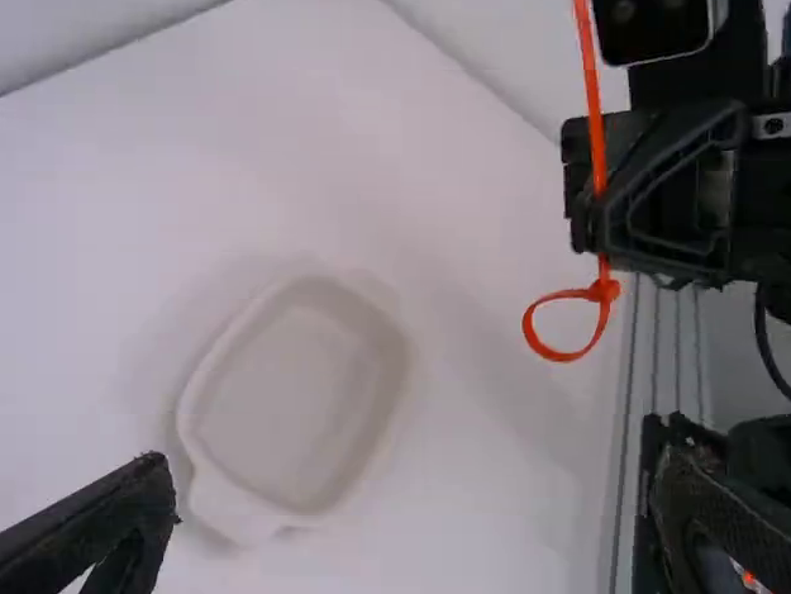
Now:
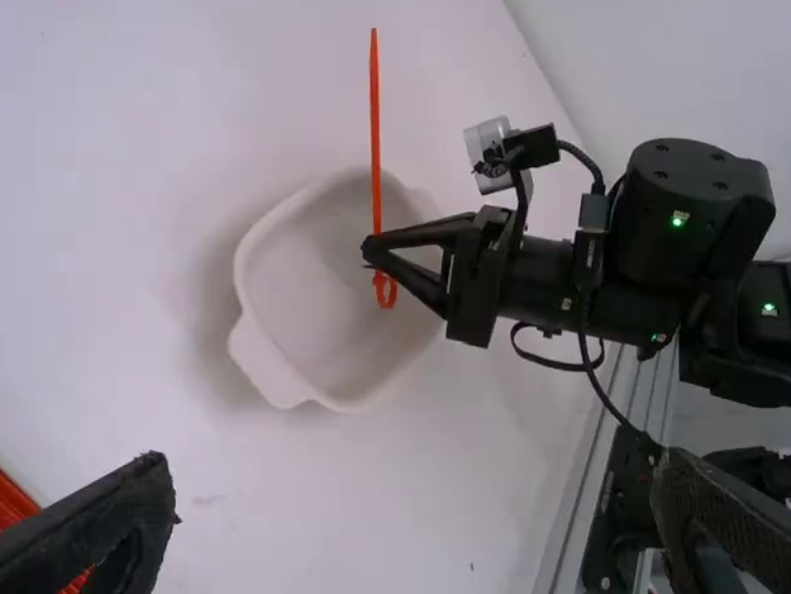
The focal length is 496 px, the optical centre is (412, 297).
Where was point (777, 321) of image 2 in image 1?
moved
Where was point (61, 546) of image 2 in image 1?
on the gripper
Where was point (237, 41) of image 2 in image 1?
[139, 201]
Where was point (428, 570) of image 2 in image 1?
out of view
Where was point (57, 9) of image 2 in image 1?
out of view
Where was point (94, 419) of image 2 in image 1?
out of view
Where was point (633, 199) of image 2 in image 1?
moved
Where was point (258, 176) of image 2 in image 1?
[194, 319]
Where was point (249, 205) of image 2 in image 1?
[193, 350]
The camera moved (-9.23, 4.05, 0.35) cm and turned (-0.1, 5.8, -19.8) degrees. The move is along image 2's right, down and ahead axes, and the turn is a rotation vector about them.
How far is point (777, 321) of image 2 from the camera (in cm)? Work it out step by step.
Match in image 1: it moved, so can't triangulate
Depth ≈ 27.2 cm
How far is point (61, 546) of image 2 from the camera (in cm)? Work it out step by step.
Match in image 1: it moves with the camera, so can't triangulate
Depth ≈ 6.5 cm
